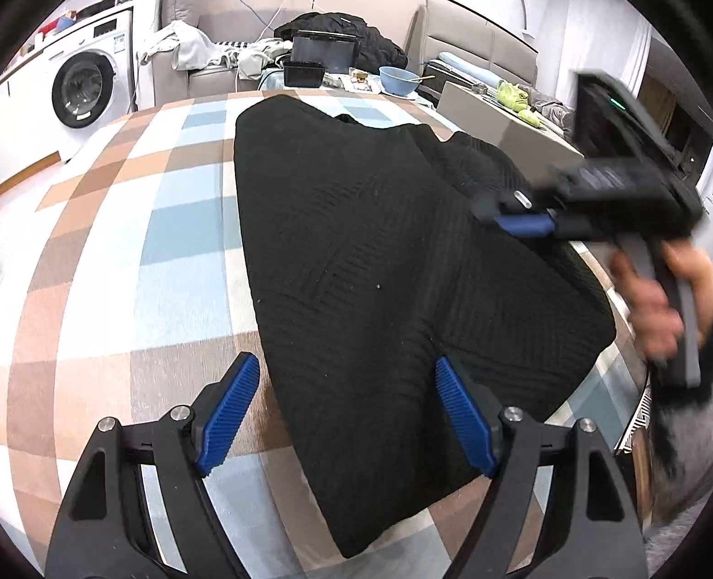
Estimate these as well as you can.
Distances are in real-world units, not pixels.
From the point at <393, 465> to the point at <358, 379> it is 52 millimetres.
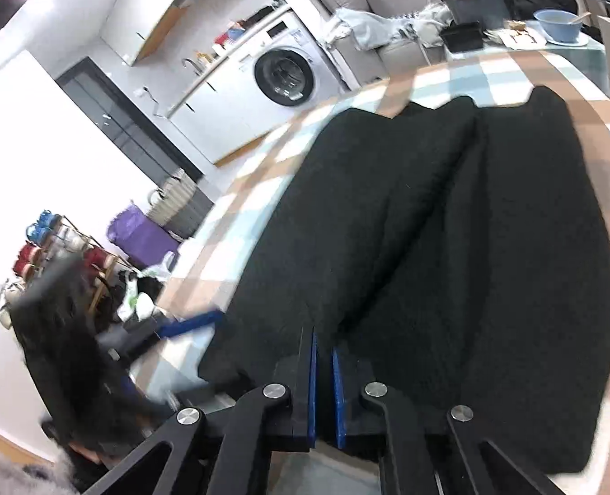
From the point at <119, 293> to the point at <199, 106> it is 2040 millimetres.
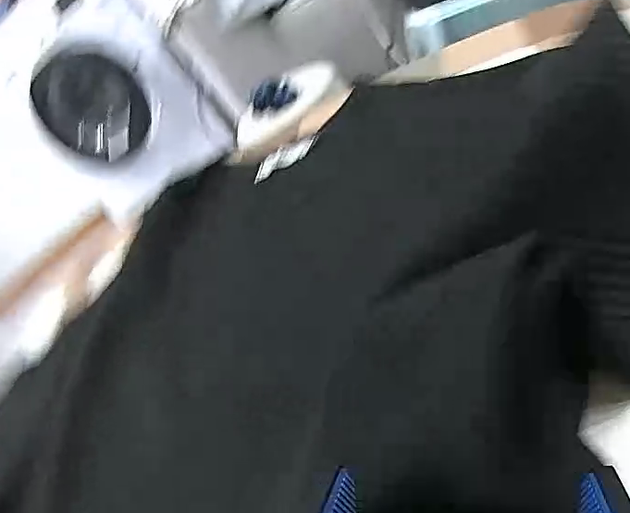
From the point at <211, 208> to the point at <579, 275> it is 337 millimetres.
